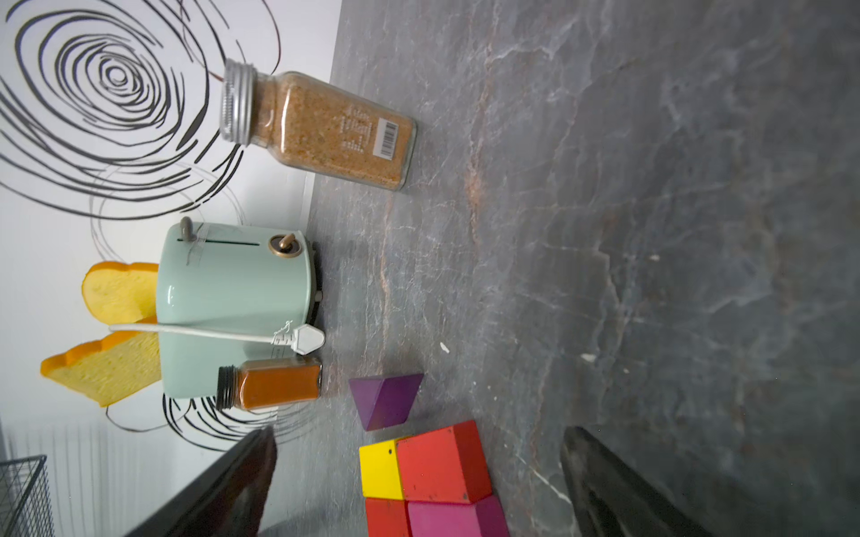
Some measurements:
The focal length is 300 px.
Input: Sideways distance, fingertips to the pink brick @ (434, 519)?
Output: 6 millimetres right.
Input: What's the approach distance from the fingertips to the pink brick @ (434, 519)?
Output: 18 millimetres.
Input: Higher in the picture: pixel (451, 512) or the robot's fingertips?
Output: The robot's fingertips.
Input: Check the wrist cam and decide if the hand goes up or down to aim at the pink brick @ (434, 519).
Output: Down.
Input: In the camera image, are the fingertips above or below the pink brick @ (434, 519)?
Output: Above.
